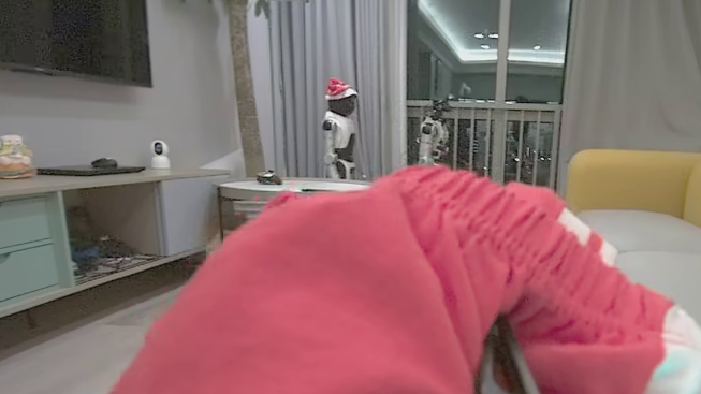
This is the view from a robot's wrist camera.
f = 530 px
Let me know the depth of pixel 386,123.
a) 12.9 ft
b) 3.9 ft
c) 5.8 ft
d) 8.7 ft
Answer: a) 12.9 ft
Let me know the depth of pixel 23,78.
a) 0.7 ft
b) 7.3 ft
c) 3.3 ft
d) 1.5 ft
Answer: b) 7.3 ft
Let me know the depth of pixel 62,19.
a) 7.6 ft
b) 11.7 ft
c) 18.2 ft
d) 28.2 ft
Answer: a) 7.6 ft
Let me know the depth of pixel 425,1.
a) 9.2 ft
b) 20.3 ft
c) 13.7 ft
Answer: c) 13.7 ft
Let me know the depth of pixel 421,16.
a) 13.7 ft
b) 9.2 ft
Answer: a) 13.7 ft
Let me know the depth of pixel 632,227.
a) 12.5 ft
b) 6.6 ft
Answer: b) 6.6 ft
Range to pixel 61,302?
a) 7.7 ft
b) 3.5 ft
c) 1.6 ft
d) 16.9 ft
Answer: a) 7.7 ft
